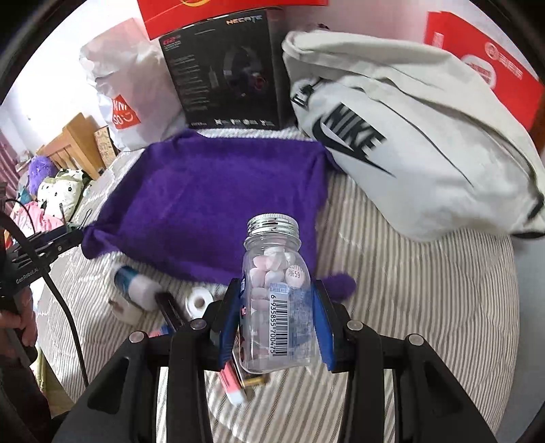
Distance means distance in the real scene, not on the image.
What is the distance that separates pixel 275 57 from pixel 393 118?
0.205m

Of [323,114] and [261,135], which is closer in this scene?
[323,114]

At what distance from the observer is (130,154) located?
401 millimetres

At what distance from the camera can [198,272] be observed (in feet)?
0.625

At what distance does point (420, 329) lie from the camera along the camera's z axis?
167 millimetres

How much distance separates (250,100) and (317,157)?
0.577 feet

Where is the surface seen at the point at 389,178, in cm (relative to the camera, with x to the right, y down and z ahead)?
(11.7, -5.6, 19.2)

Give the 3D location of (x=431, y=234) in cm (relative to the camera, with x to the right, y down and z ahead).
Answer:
(17.8, 0.4, 19.4)

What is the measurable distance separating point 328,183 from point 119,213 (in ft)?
1.114

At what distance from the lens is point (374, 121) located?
0.183m

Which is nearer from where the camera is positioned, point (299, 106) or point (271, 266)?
point (271, 266)

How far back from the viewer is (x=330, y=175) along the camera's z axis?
0.939 ft

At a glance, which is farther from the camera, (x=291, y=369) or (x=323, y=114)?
(x=323, y=114)

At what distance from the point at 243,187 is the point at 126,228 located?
0.666 ft

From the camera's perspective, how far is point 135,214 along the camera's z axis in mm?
284

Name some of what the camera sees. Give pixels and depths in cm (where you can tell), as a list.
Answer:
- clear bottle [274,293]
- white roll [198,302]: 18.4 cm
- blue-and-white tube [135,285]: 18.8 cm
- purple cloth [218,201]: 27.3 cm

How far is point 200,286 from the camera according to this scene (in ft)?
0.717

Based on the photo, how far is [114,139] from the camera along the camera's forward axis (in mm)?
371
